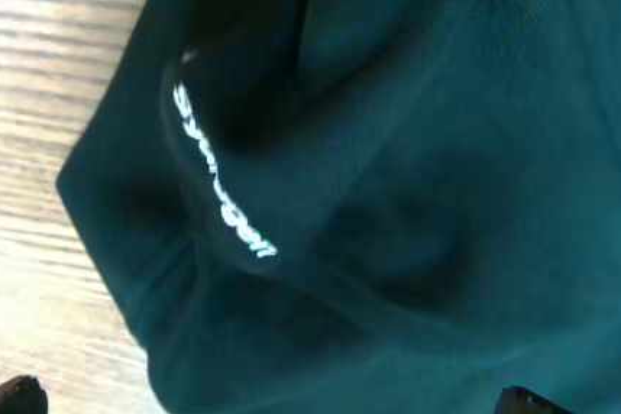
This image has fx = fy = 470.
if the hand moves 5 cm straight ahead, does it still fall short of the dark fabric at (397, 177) yep
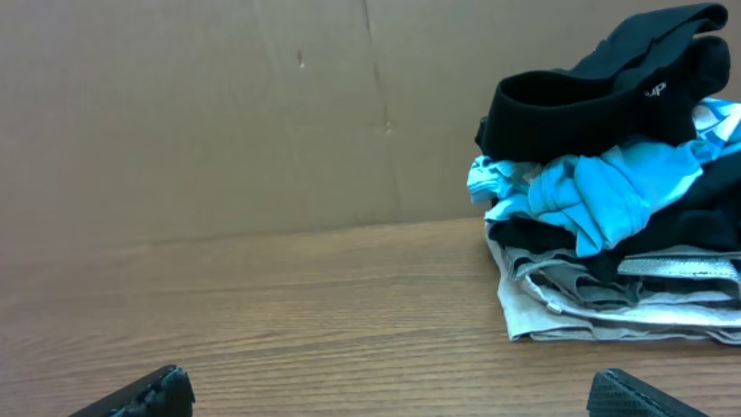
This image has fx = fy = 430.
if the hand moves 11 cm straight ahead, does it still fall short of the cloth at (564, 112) yep
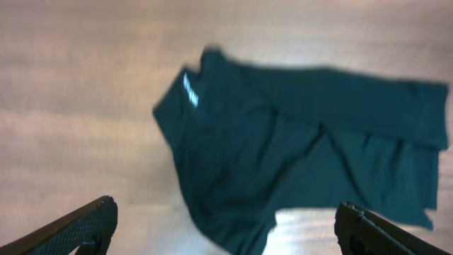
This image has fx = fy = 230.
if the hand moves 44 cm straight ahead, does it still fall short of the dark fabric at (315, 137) nope
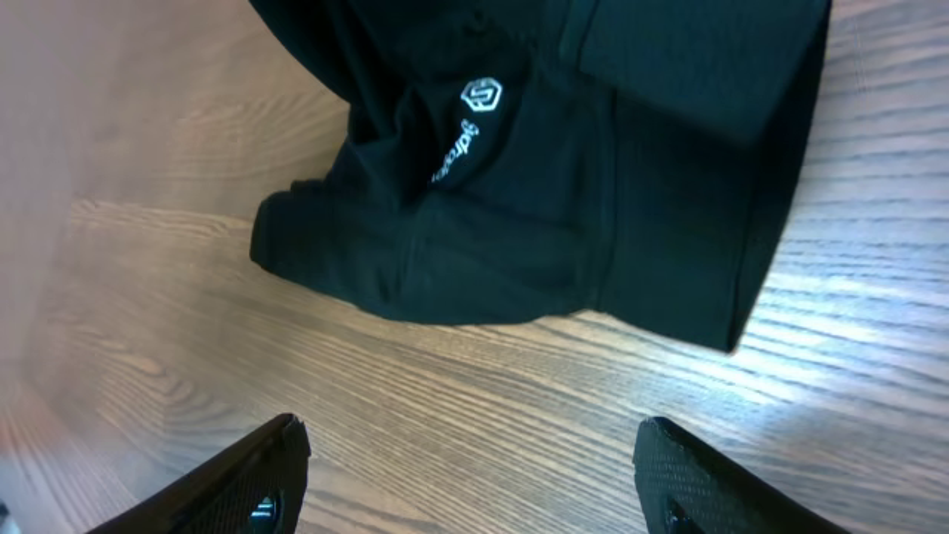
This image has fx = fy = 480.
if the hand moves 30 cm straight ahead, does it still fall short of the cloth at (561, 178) nope
